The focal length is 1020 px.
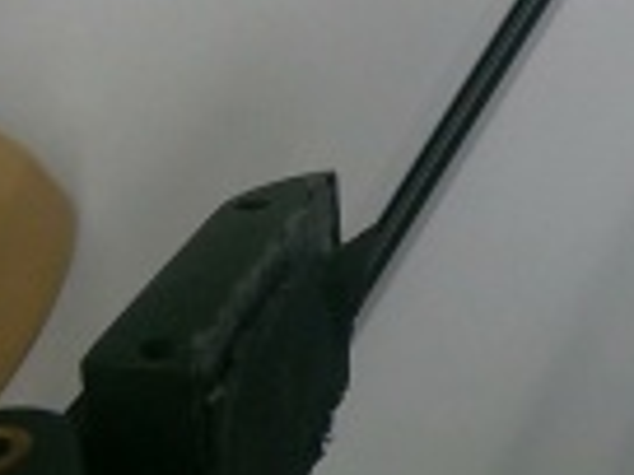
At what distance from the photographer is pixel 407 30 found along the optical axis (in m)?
0.213

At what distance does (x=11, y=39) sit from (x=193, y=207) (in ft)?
0.195

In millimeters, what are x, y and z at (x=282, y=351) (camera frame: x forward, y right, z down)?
(86, -2, 9)

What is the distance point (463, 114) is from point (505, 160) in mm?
13

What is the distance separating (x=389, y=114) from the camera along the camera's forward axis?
0.209m

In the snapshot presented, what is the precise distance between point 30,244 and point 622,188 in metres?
0.108

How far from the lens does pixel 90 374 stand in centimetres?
7.4

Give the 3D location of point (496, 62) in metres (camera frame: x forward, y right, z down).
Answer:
(0.202, 0.036, -0.035)

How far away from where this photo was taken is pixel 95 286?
0.216 m

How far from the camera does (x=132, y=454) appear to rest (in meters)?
0.074

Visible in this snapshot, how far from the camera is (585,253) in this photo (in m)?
0.189

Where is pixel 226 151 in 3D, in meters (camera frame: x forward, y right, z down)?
(0.216, -0.017, -0.018)

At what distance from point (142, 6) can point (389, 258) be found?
0.081m

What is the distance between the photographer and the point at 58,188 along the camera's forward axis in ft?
0.690

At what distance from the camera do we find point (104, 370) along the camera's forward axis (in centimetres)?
7.3

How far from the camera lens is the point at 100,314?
0.213 m
